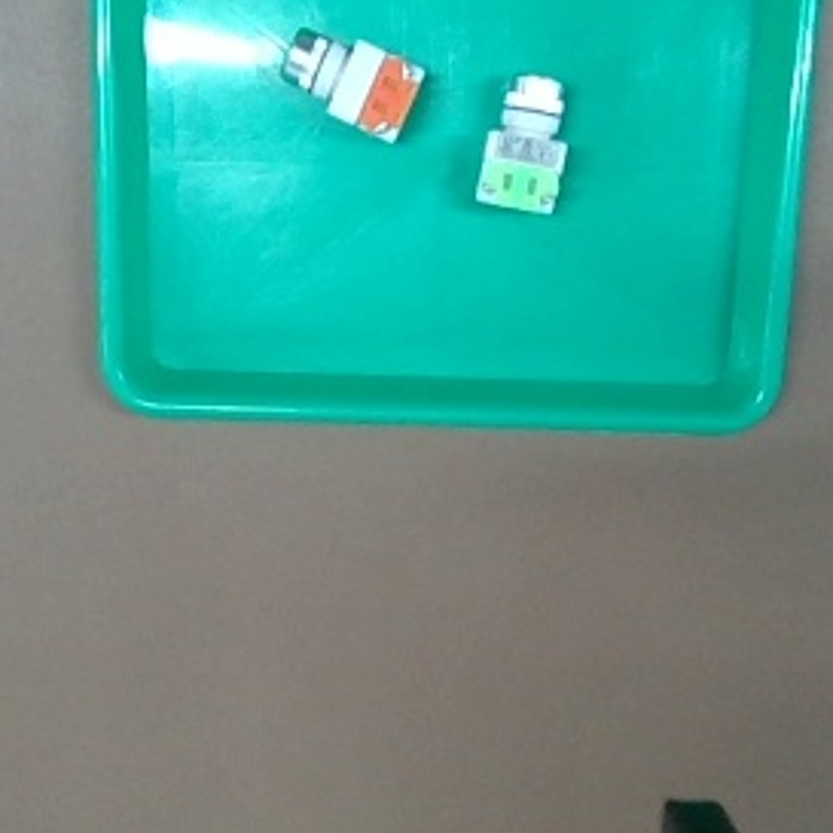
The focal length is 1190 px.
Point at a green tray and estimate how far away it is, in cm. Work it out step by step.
Pixel: (300, 270)
Opposite edges: (99, 146), (801, 164)
Size in pixels = √((801 - 99)² + (164 - 146)²) = 702 px
Real size ≈ 33.4 cm
Distance = focal length × real size / size in pixels = 1190 × 33.4 / 702 = 56.6 cm
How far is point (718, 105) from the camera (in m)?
0.577
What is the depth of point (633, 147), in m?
0.583
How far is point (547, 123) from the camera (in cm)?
55.5
